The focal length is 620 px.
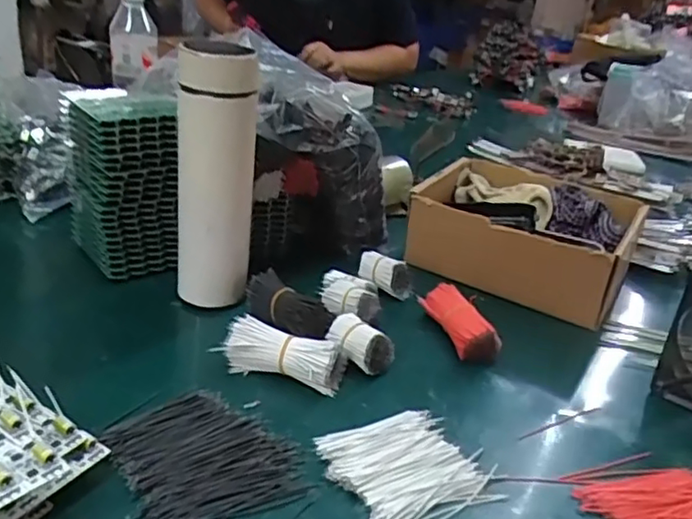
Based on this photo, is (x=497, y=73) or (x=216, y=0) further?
(x=497, y=73)

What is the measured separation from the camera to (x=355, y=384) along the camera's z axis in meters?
0.493

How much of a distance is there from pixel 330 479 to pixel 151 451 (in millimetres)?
115

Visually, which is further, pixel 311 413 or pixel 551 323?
pixel 551 323

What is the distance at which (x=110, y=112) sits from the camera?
0.525 metres

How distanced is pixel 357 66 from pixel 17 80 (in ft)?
2.597

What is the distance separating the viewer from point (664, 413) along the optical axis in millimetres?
512

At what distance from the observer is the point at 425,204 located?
2.053ft

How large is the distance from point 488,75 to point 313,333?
4.751 ft

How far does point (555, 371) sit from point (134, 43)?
27.10 inches

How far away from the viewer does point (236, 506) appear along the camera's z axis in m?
0.371

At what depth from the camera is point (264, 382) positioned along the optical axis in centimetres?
47.9

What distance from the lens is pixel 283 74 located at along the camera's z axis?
1.772ft

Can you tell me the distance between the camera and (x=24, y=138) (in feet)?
2.307

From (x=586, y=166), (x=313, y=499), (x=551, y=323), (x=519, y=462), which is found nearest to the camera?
(x=313, y=499)

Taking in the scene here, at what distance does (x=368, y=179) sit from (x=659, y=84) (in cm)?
101.3

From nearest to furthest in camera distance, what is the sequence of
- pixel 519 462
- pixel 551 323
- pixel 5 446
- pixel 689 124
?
pixel 5 446 < pixel 519 462 < pixel 551 323 < pixel 689 124

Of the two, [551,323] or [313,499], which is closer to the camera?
[313,499]

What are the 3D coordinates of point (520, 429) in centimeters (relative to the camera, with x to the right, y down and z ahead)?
(12.9, 12.6, 45.8)

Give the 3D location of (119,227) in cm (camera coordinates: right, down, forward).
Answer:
(-20.4, -2.9, 56.0)

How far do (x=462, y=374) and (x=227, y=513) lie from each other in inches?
8.97

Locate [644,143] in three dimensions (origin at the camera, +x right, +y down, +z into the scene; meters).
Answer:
(0.630, -0.245, 1.311)

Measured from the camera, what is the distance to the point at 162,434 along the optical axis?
40.8 centimetres
